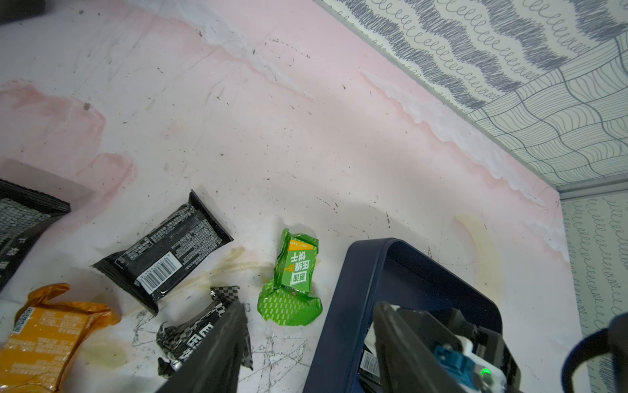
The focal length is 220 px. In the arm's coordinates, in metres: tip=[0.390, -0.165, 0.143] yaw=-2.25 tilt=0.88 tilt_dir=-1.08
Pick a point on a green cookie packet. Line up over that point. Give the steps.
Green cookie packet: pixel (286, 305)
Where the gripper would land: (250, 292)
Error right in the picture ≈ 0.026 m
Error up in the picture ≈ -0.008 m
Picture right, in the arm's axes = (cos(yaw), sin(yaw)) = (cos(-2.25), sin(-2.25)) = (-0.628, -0.778)
Picture up, in the arm's axes = (-sin(yaw), cos(yaw)) = (0.778, -0.628)
Move = error right × picture right + error up × picture up = 0.026 × (-0.628, -0.778) + (-0.008) × (0.778, -0.628) = (-0.023, -0.015) m
Target = tip + move = (0.390, -0.165) + (-0.023, -0.015) = (0.367, -0.180) m
Length of the move = √((-0.023)² + (-0.015)²) = 0.027 m
Lined up to begin with (within 0.02 m)? 0.027 ≥ 0.02, so no
